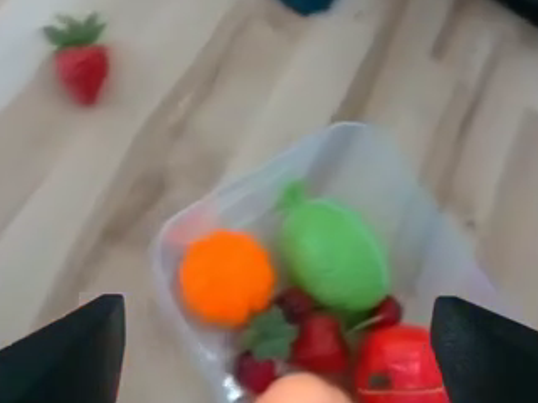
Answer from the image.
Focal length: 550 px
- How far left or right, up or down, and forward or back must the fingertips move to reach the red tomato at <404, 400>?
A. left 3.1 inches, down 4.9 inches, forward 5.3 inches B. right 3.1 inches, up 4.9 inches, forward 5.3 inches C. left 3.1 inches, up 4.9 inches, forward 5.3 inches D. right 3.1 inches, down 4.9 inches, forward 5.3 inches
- D
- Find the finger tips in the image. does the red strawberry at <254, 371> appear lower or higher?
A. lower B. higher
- A
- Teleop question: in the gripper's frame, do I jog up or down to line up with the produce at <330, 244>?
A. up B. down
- B
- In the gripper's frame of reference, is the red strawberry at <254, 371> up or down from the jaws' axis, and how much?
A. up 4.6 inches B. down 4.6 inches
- B
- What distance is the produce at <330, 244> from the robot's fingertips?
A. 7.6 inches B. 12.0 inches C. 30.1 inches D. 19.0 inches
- A
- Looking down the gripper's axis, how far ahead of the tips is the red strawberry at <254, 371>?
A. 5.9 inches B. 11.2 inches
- A
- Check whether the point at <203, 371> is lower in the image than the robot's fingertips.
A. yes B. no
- A
